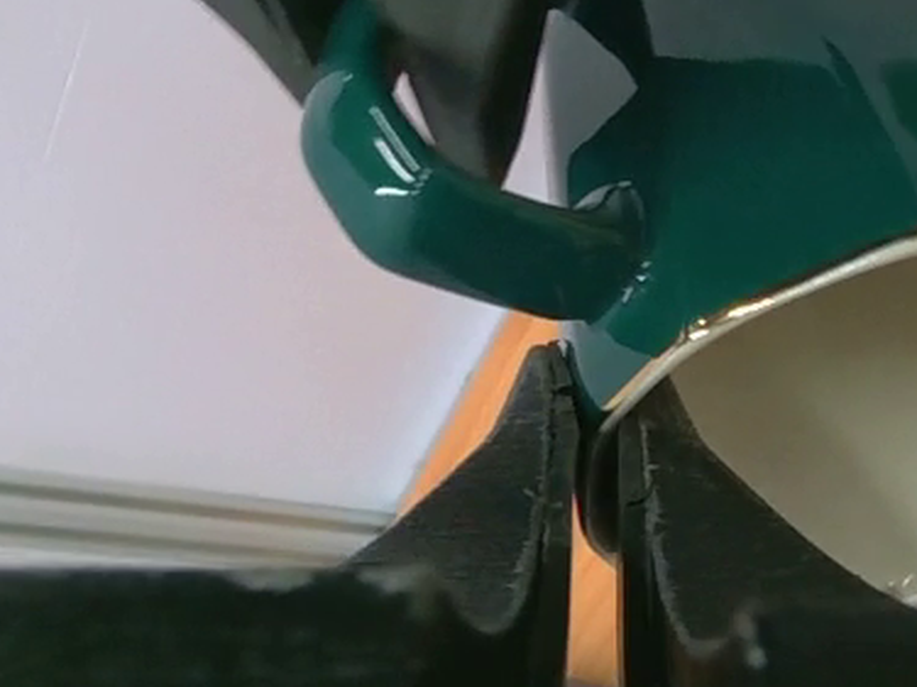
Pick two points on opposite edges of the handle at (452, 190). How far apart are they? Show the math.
Physical span ~ 4.1 cm
Endpoints: (313, 85), (608, 307)
Apparent span = sqrt((608 - 313)**2 + (307 - 85)**2) = 369 px
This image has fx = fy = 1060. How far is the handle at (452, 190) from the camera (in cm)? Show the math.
Depth = focal length * physical span / apparent span = 1060 * 4.1 / 369 = 11.8 cm
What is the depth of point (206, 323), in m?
0.545
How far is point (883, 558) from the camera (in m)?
0.161
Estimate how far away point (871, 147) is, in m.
0.114
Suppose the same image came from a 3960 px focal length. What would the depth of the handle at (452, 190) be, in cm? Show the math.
Depth = focal length * physical span / apparent span = 3960 * 4.1 / 369 = 44.0 cm
